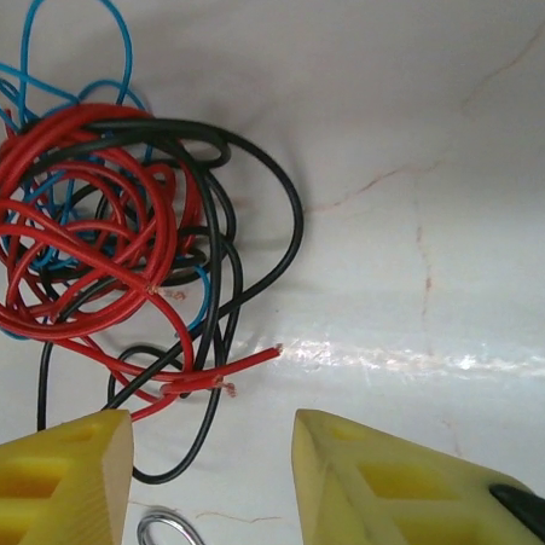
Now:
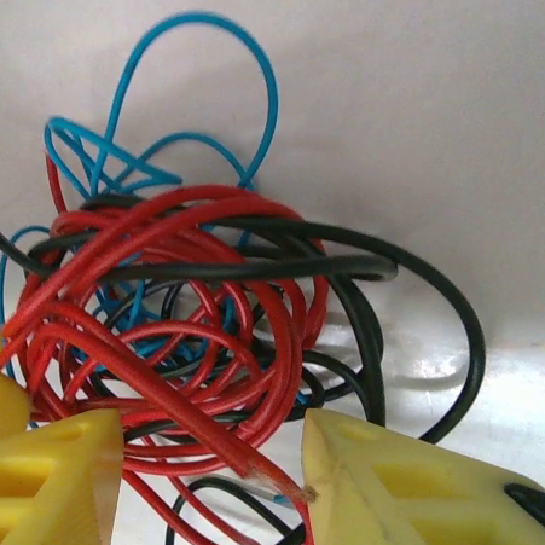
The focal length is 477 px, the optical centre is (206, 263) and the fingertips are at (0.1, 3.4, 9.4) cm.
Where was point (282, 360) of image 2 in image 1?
[159, 218]
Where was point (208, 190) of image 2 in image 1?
[94, 105]
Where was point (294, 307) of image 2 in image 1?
[166, 181]
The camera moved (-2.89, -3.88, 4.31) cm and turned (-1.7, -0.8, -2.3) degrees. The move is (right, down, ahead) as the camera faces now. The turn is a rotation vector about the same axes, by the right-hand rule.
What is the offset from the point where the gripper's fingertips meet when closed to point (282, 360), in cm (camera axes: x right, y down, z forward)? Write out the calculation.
Same point in image 1: (159, 218)
Lens distortion: small
Corrected for the turn = (159, 218) rotated by (1.7, 0.8, 2.3) degrees = (168, 202)
Shift in y = 202 - 360 = -158 px
Pixels from centre = 202 - 263 = -61 px
Depth = (focal length · move down - pixels from centre · move ahead) / shift = (477 · (-3.88) - (-61) · 4.31) / (-158) = (-1850.76 - (-262.91)) / (-158) = -1587.85 / (-158) = 10.0 cm
Right of the camera = (x - centre x) · depth / focal length = (282 - 206) · 10.0 / 477 = 1.6 cm
Down from the camera = (y - centre y) · depth / focal length = (360 - 263) · 10.0 / 477 = 2.0 cm
From the fingertips = (right, down, depth) - fingertips = (1.6, 2.0, 10.0) - (0.1, 3.4, 9.4) = (1.5, -1.4, 0.6) cm
Between the fingers? maybe
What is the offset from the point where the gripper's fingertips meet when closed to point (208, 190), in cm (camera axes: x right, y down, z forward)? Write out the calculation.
Same point in image 1: (94, 105)
Lens distortion: small
Corrected for the turn = (94, 105) rotated by (1.7, 0.8, 2.3) degrees = (107, 85)
Shift in y = 85 - 190 = -105 px
Pixels from centre = 85 - 263 = -178 px
Depth = (focal length · move down - pixels from centre · move ahead) / shift = (477 · (-3.88) - (-178) · 4.31) / (-105) = (-1850.76 - (-767.18)) / (-105) = -1083.58 / (-105) = 10.3 cm
Right of the camera = (x - centre x) · depth / focal length = (208 - 206) · 10.3 / 477 = 0.0 cm
Down from the camera = (y - centre y) · depth / focal length = (190 - 263) · 10.3 / 477 = -1.6 cm
From the fingertips = (right, down, depth) - fingertips = (0.0, -1.6, 10.3) - (0.1, 3.4, 9.4) = (-0.1, -5.0, 0.9) cm
Between the fingers? no
